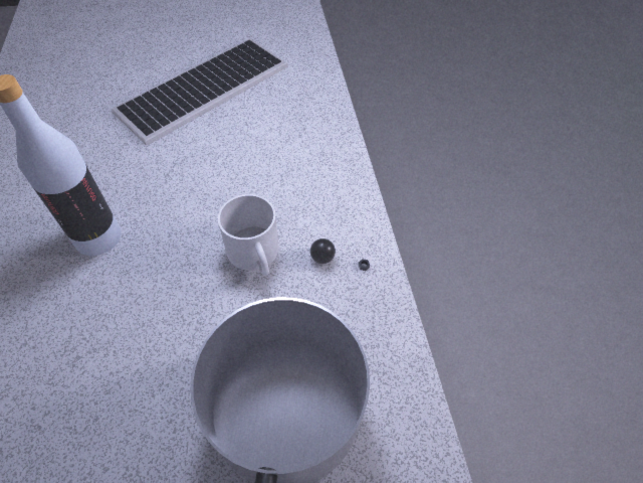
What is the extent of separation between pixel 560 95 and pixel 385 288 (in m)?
2.165

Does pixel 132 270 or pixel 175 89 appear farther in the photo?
pixel 175 89

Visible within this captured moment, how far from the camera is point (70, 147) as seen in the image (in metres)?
0.637

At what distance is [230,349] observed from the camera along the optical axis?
633 millimetres

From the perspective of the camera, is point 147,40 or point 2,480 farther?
point 147,40

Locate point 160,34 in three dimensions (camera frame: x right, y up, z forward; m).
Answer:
(-0.381, 0.488, 1.133)

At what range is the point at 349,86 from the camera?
247.3 cm

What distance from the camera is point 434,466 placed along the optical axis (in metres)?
0.596

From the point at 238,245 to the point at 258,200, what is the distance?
0.271 feet

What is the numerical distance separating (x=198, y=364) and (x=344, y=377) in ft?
0.668

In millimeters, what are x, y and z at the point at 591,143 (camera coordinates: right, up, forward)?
(1223, 444, 2239)

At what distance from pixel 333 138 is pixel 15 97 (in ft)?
1.757

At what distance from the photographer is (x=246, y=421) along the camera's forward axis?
61.9cm

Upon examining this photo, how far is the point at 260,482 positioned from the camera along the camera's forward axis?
1.565 feet

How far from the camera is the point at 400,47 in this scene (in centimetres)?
266.8

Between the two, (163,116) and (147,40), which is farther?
(147,40)

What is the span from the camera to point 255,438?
607 millimetres
